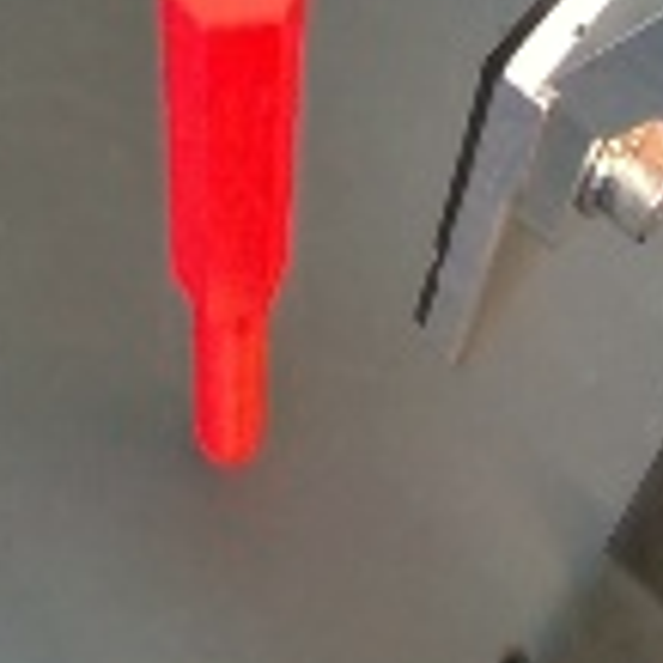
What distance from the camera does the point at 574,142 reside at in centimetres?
11.4

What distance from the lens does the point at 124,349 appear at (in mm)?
228

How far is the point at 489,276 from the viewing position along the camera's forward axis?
131mm

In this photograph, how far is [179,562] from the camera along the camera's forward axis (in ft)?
0.67

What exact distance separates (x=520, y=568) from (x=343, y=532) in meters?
0.04

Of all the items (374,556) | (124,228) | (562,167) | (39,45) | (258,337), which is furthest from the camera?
(39,45)

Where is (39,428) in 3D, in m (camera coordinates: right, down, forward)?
(-0.068, 0.017, 0.216)

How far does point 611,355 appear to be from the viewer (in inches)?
9.48

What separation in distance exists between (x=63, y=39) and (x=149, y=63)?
0.089ft

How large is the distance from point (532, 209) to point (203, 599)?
4.32 inches

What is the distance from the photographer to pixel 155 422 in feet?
0.72

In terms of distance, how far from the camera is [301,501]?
215 millimetres

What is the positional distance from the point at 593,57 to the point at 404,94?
0.17m

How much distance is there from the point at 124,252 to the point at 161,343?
0.078ft

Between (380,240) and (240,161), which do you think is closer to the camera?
(240,161)

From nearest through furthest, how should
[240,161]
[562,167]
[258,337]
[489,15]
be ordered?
[562,167] < [240,161] < [258,337] < [489,15]

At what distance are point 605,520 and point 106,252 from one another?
127mm

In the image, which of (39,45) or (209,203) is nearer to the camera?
(209,203)

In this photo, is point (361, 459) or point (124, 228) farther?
point (124, 228)

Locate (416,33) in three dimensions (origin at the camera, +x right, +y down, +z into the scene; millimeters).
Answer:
(25, -67, 287)

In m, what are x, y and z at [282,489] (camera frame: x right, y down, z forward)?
(-0.011, 0.026, 0.216)

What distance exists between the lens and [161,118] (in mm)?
263

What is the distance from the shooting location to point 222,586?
204mm
